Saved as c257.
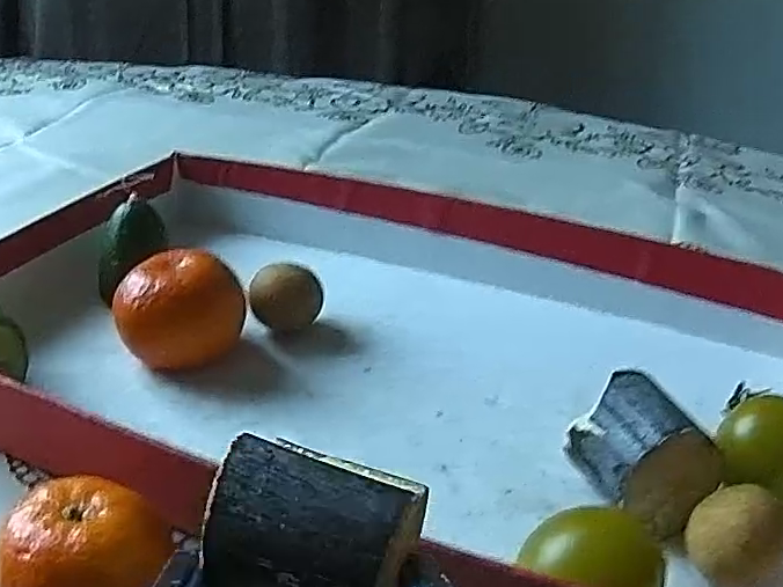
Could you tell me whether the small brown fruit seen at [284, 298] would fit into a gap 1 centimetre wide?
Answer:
Nope.
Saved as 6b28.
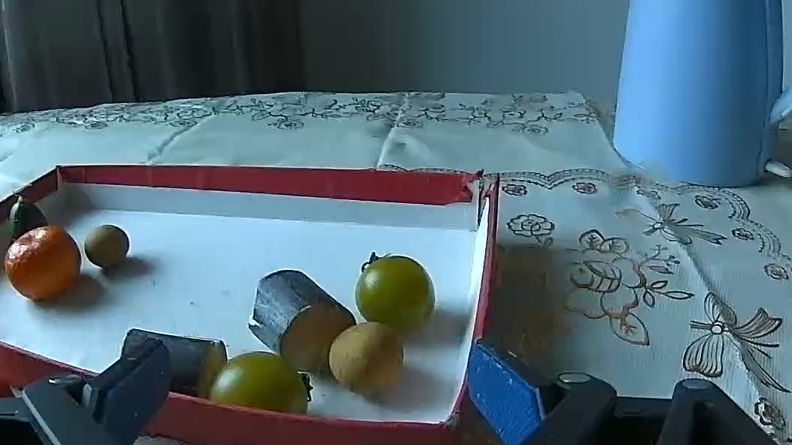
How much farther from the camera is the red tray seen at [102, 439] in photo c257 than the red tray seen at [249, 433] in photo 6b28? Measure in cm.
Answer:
4.2 centimetres.
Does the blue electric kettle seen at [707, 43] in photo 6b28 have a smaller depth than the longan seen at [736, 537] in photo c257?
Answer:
Nope.
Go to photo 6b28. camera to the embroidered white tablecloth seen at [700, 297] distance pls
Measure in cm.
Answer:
Approx. 24.4 centimetres.
